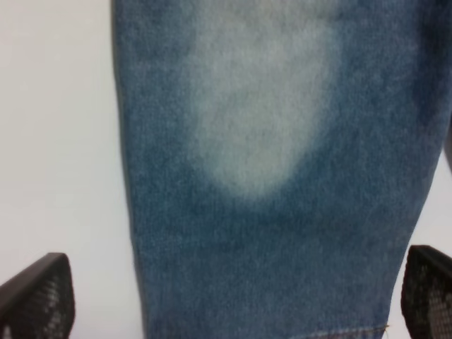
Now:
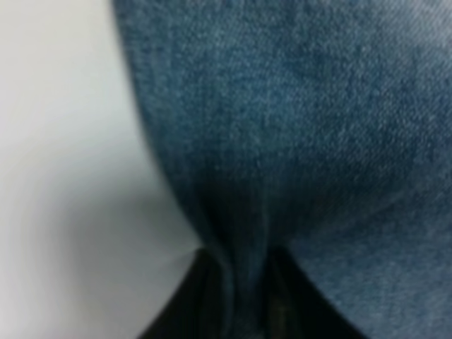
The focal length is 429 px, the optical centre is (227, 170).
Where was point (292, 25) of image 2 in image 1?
[191, 197]
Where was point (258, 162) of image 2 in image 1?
[186, 247]
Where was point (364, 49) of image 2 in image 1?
[216, 201]
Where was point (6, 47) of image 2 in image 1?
[89, 219]
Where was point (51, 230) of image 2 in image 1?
[99, 294]
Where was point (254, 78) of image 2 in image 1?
[181, 216]
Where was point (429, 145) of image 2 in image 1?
[246, 230]
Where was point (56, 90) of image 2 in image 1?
[106, 232]
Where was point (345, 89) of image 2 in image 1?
[213, 215]
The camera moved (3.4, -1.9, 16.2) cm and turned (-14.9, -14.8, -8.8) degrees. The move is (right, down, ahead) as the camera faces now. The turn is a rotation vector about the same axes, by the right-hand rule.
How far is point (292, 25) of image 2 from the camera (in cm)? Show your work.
Same point in image 1: (191, 197)
Lens distortion: small
Corrected for the turn = (191, 197) rotated by (14.9, 14.8, 8.8) degrees = (308, 86)
Parallax in y = 86 - 25 = 61 px
Pixels from centre = 86 - 170 = -84 px
Depth = (focal length · move down - pixels from centre · move ahead) / parallax = (429 · (-1.9) - (-84) · 16.2) / 61 = (-815.1 - (-1360.8)) / 61 = 545.7 / 61 = 8.9 cm
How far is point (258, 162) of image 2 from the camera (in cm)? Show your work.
Same point in image 1: (186, 247)
Lens distortion: small
Corrected for the turn = (186, 247) rotated by (14.9, 14.8, 8.8) degrees = (295, 136)
Parallax in x = 295 - 258 = 37 px
Pixels from centre = 295 - 227 = 68 px
Depth = (focal length · move right - pixels from centre · move ahead) / parallax = (429 · 3.4 - 68 · 16.2) / 37 = (1458.6 - 1101.6) / 37 = 357 / 37 = 9.6 cm
